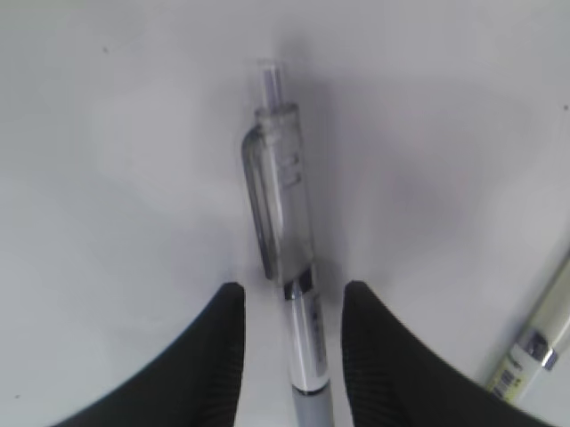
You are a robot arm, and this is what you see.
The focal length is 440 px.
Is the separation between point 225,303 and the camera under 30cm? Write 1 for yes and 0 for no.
1
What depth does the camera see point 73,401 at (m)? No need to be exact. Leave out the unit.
0.14
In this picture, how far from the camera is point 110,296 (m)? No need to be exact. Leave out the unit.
0.13
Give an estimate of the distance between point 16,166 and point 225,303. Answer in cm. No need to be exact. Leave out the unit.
7
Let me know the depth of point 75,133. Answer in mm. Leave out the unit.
112
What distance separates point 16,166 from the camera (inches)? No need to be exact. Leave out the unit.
4
